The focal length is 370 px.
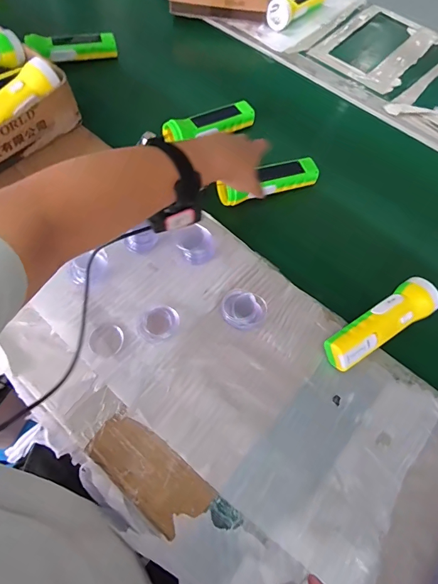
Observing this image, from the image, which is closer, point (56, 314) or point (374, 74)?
point (56, 314)

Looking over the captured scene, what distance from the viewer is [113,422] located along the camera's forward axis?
42.9 cm

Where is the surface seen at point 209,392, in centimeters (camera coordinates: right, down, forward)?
(-1.1, 12.4, 45.1)

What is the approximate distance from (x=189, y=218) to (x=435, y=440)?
0.400m

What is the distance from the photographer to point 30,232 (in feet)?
0.948

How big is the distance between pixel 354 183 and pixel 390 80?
8.44 inches

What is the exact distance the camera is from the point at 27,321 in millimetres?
473

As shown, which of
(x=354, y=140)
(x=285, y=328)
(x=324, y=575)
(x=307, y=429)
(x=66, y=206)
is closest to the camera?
(x=66, y=206)

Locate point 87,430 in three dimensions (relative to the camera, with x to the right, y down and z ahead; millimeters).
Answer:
(-154, 162, 428)

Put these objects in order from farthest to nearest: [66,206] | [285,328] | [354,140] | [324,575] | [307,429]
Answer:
[354,140]
[285,328]
[307,429]
[324,575]
[66,206]

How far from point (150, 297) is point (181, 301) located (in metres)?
0.042

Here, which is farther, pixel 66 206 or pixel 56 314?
pixel 56 314

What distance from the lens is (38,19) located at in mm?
1077

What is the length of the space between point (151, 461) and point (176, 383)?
0.091 metres

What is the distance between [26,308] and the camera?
47.9 centimetres

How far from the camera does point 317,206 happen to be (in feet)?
2.501

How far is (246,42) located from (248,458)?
79.9 centimetres

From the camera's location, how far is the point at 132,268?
1.699ft

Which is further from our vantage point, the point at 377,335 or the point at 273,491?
the point at 377,335

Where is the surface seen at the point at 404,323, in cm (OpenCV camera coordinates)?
(23.9, 4.0, 47.0)

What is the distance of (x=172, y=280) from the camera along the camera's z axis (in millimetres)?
515

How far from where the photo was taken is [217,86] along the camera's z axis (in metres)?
0.801

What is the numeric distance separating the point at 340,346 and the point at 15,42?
684mm
